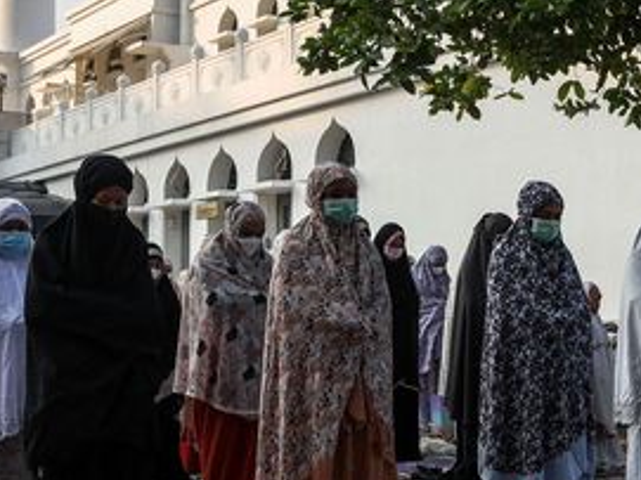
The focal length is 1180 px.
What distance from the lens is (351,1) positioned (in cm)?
787

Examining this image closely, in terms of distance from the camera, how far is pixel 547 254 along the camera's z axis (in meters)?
5.34

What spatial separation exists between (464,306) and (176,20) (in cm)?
1998

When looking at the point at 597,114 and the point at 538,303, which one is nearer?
the point at 538,303

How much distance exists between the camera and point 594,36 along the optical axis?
755 centimetres

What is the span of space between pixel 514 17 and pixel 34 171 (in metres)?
20.8

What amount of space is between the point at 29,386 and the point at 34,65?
94.9 ft

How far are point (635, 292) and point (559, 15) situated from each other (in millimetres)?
1886

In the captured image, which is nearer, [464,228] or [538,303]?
[538,303]

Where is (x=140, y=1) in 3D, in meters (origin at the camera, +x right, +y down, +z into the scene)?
(-3.90, -5.24, 25.90)

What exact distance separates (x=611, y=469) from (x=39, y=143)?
2060 cm

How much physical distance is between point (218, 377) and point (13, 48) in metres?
30.2

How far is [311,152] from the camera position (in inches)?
671

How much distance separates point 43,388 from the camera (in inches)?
168

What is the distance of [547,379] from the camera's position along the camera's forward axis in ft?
16.8

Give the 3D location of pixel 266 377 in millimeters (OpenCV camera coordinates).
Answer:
(-226, 583, 5087)

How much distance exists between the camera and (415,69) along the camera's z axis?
8.05 m

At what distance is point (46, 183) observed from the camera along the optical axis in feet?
85.8

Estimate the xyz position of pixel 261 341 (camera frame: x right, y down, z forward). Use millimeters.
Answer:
(-299, 525, 6176)

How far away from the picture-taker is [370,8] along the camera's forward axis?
7.77 meters
